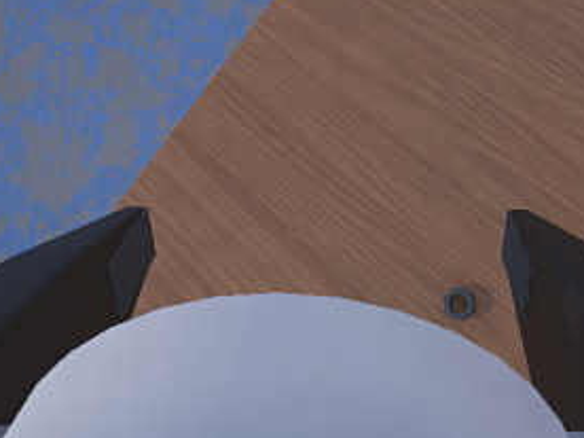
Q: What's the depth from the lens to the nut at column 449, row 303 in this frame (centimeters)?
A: Looks like 27.2 cm.
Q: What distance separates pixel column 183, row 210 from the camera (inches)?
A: Its depth is about 13.9 in.
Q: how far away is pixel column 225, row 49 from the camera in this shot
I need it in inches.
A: 58.1 in, roughly.
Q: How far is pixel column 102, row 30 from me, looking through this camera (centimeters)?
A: I'd say 166.4 cm.
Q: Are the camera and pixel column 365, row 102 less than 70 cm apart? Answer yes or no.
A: Yes
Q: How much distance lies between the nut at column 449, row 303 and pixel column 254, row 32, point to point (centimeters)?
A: Roughly 18.8 cm.
